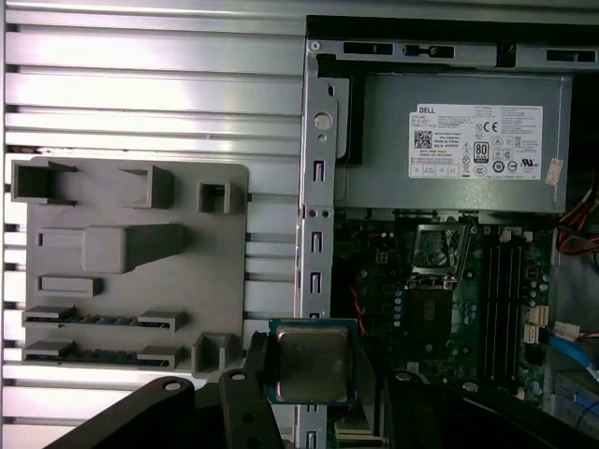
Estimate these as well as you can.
The spot at (190, 195) has a depth from the camera of 0.366 meters.
The camera is separated from the spot at (53, 94) by 0.368 meters.
Out of the spot at (288, 194) and the spot at (513, 203), the one further from the camera is the spot at (288, 194).
The nearer to the camera, of the spot at (65, 34) and the spot at (302, 218), is the spot at (302, 218).
